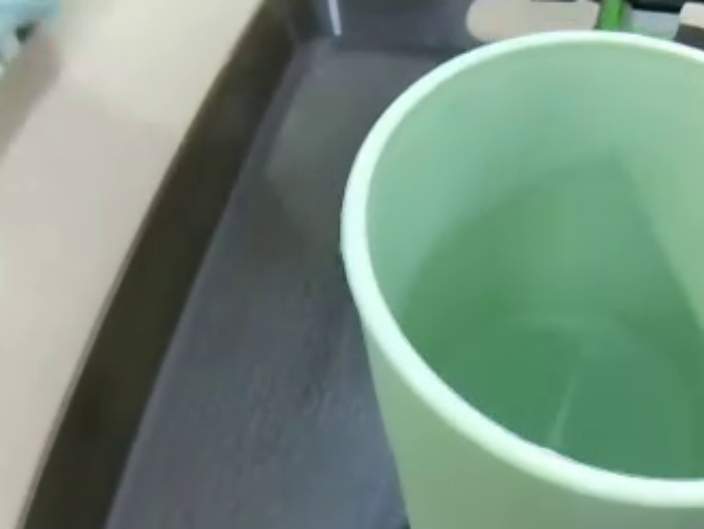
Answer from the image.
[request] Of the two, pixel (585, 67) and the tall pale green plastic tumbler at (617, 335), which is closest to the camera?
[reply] Should be pixel (585, 67).
